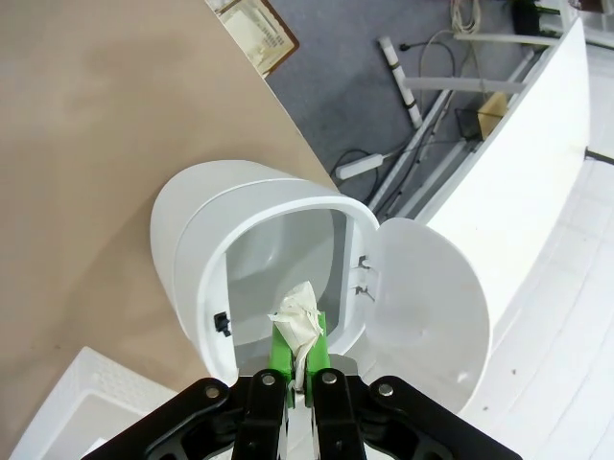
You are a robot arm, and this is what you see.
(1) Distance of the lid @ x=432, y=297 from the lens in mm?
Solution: roughly 177 millimetres
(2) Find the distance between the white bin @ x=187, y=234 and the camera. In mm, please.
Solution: roughly 192 millimetres
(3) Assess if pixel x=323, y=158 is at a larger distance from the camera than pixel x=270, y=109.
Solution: yes
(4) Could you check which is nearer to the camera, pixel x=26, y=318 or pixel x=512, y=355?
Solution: pixel x=26, y=318
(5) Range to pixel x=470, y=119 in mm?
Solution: roughly 1854 millimetres
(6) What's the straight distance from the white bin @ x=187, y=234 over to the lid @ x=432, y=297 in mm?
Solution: roughly 140 millimetres
